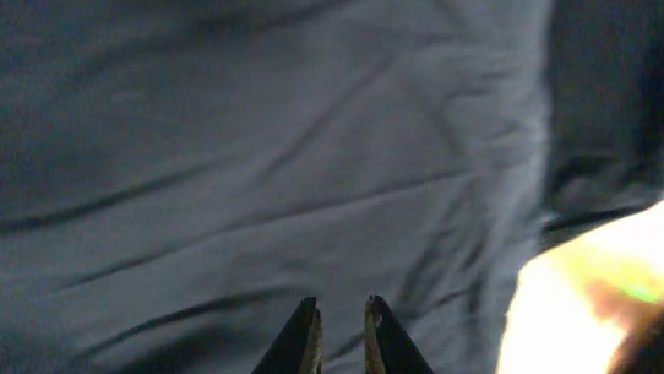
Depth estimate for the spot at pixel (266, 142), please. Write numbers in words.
Sixteen centimetres

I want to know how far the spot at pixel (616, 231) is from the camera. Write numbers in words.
Twenty-eight centimetres

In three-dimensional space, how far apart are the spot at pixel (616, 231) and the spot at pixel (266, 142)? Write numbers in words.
Twenty-six centimetres

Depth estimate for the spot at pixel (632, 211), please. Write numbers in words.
Twenty-eight centimetres

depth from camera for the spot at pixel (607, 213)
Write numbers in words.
Twenty-seven centimetres

